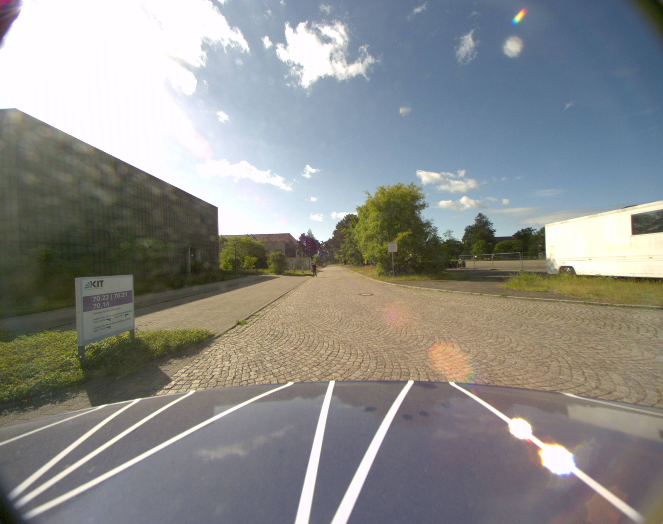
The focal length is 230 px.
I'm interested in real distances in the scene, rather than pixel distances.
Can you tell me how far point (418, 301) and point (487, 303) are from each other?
2480 millimetres

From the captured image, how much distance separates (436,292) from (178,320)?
11155 millimetres

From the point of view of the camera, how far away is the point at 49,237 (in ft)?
46.7

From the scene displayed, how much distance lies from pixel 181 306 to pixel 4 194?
1357 centimetres

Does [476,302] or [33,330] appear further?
[476,302]

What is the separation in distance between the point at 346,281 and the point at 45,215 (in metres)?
19.9

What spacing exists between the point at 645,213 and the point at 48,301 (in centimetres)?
2606

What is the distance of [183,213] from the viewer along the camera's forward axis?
89.4ft

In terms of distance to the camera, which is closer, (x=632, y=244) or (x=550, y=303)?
(x=550, y=303)

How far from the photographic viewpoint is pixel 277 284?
18.9 m

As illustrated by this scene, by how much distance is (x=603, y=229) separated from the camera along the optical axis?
12021 millimetres

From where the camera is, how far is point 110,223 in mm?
18188

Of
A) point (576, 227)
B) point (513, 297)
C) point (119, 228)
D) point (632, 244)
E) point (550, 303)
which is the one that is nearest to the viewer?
point (550, 303)

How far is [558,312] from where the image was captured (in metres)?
7.38

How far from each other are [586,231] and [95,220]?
3172 cm

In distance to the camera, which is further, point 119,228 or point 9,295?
point 119,228

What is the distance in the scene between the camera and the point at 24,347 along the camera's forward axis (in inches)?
171

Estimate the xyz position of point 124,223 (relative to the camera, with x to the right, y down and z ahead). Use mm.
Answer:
(-17360, -3395, 19387)

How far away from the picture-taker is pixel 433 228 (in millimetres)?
19920

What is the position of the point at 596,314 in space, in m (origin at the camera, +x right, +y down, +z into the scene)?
(8.01, 1.50, 7.07)

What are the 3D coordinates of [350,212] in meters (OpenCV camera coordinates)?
(5.79, -16.61, 74.79)

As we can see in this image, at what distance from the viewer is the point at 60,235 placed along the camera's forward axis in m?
14.8

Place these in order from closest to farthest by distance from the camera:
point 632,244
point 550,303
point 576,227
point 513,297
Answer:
point 550,303 → point 513,297 → point 632,244 → point 576,227
